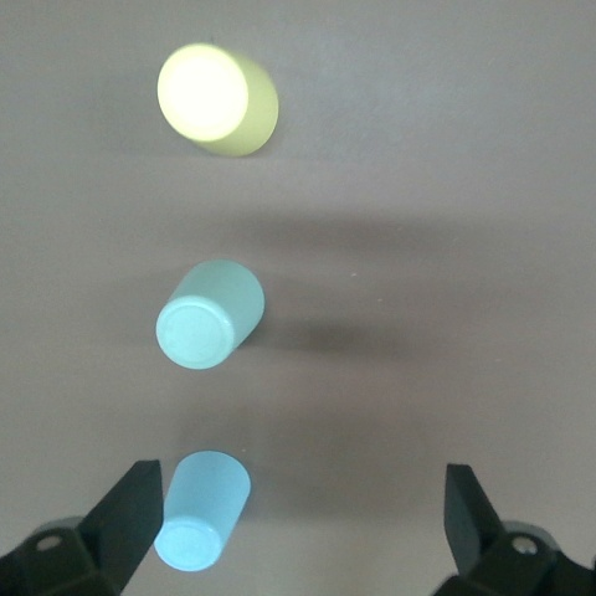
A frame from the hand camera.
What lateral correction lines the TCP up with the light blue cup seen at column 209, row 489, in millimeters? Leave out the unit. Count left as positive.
+103
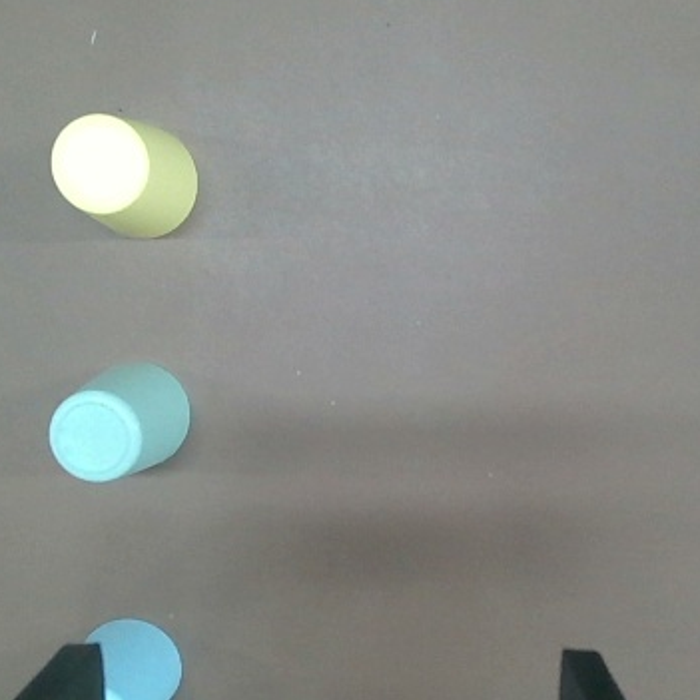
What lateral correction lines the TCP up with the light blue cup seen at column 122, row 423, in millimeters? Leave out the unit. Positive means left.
+148
